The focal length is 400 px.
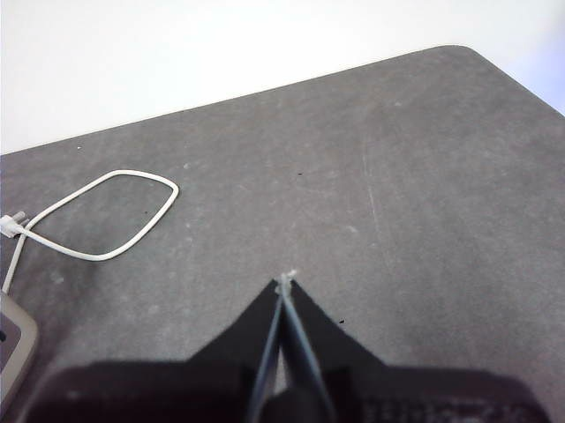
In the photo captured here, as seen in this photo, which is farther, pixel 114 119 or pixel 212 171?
pixel 114 119

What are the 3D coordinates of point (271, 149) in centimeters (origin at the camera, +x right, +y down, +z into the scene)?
(-2.8, -9.5, 61.8)

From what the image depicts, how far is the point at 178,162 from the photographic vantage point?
0.636 m

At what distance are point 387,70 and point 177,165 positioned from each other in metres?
0.419

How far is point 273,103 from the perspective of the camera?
0.725 meters

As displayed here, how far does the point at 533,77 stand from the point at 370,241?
65.4 cm

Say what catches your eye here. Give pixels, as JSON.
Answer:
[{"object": "cord", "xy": [97, 217]}]

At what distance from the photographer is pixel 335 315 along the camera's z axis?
0.391 metres

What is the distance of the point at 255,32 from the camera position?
696mm

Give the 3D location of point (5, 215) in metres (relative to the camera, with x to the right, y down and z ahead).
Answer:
(-0.433, 0.008, 0.610)

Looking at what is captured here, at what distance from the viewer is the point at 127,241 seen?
0.519 meters

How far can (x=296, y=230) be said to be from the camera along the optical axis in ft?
1.586

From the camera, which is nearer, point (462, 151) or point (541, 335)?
point (541, 335)

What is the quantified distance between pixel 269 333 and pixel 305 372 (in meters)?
0.012

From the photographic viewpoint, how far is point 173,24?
0.664m

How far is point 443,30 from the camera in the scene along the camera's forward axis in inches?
29.53

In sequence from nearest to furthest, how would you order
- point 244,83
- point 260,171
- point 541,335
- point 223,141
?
point 541,335, point 260,171, point 223,141, point 244,83

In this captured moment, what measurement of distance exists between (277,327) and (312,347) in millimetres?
23
